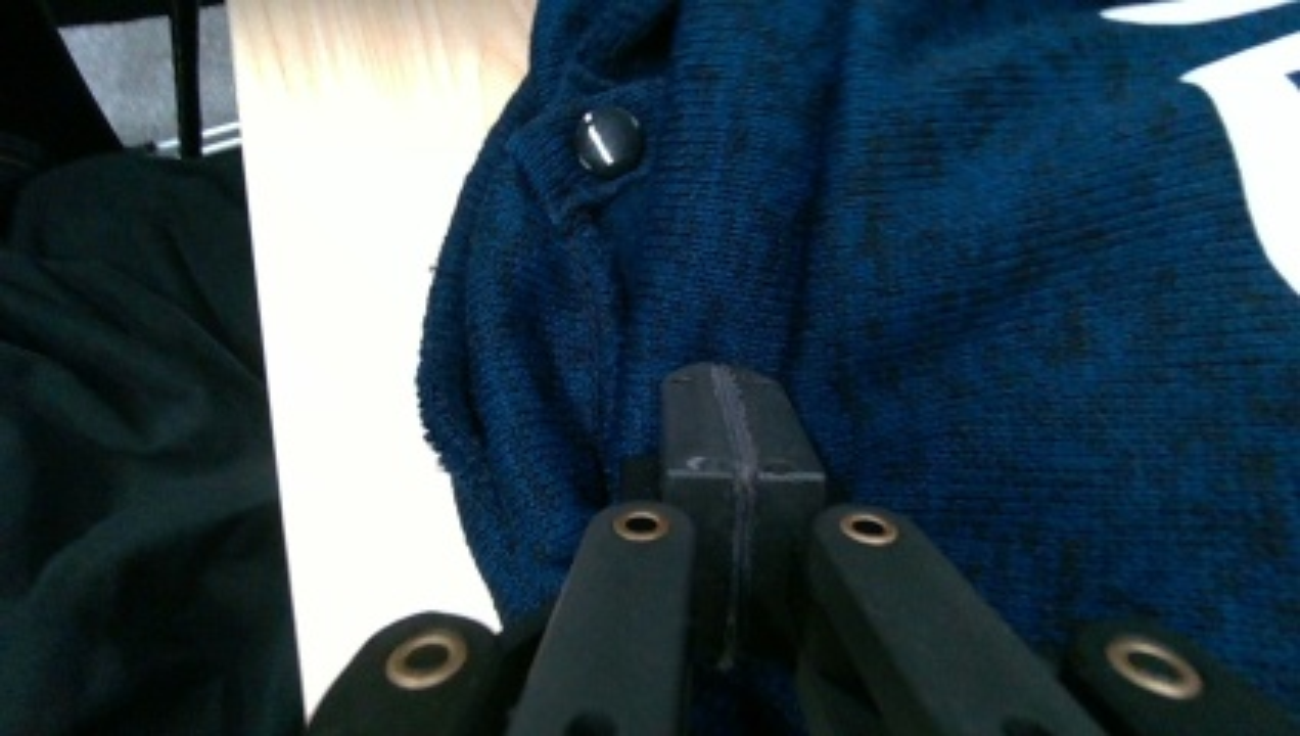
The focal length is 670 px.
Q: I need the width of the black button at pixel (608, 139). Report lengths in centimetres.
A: 1.4cm
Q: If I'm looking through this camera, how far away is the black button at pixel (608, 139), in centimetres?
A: 14.0cm
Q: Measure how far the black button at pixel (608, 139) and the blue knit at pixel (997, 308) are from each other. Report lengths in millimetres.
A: 84mm
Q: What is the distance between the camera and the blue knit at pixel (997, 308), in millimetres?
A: 124mm
